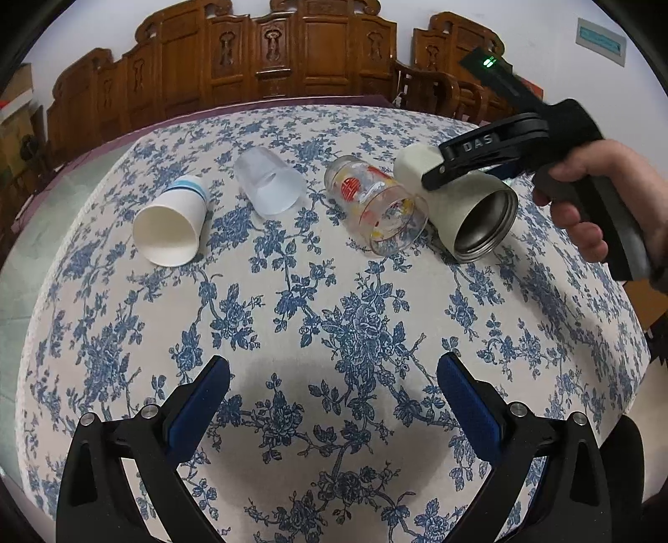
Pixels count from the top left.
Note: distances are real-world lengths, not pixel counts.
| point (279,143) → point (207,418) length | 0.409 meters. |
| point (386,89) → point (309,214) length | 1.188 meters. |
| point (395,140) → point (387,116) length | 0.159 meters. |
